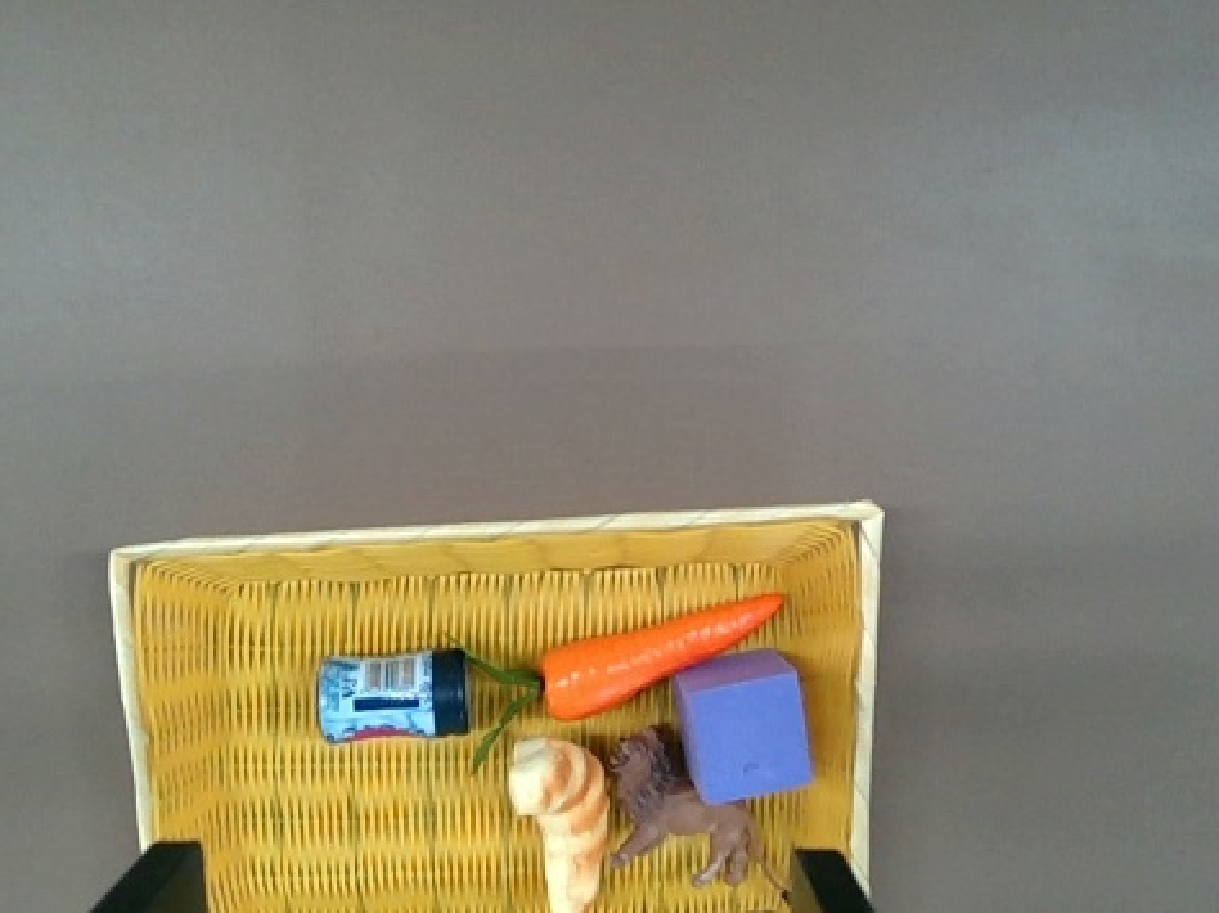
For the purple block located at <736, 698>, the stationary target, which direction must the yellow basket located at <376, 883> be moved horizontally in the image?
(A) left
(B) right
Answer:
B
Quick check: is the purple block located at <736, 698> more than 9 cm wide?
(A) Yes
(B) No
Answer:
B
In the picture, would the yellow basket located at <376, 883> be moved right or left to get to the toy carrot located at <595, 672>?
(A) right
(B) left
Answer:
A
To head to the purple block located at <736, 698>, should the yellow basket located at <376, 883> move down or up in the image?
(A) up
(B) down
Answer:
A
In the image, going from the yellow basket located at <376, 883> to the toy carrot located at <595, 672>, is the direction up or down?
(A) up
(B) down
Answer:
A
